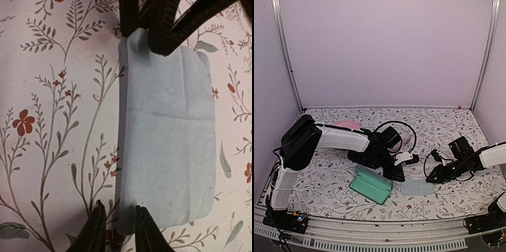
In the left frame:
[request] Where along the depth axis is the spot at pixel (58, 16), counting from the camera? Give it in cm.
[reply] 10.9 cm
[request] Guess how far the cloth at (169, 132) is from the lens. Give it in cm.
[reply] 11.7 cm
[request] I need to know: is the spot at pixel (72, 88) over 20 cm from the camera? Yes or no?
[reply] no
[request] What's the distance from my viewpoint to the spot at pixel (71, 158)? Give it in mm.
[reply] 97 mm
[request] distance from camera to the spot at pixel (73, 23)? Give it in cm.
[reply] 11.1 cm
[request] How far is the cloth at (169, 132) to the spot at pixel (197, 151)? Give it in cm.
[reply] 2.7 cm
